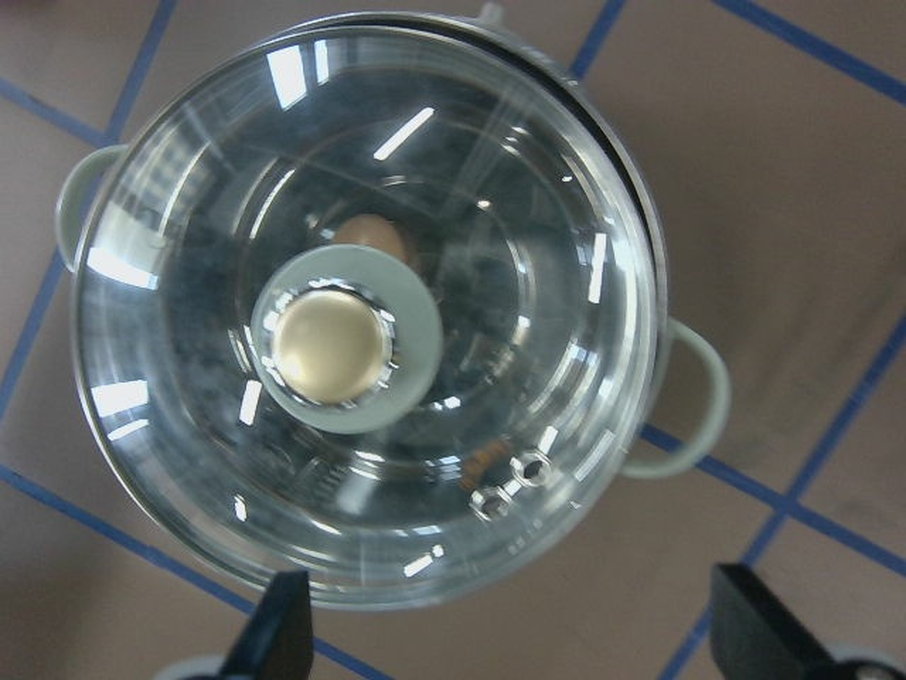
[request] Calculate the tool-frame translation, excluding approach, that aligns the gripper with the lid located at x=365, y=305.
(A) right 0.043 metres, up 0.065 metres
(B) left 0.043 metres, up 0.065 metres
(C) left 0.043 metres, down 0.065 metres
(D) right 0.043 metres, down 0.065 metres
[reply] B
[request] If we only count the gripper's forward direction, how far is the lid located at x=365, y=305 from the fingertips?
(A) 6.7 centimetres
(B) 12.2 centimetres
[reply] A
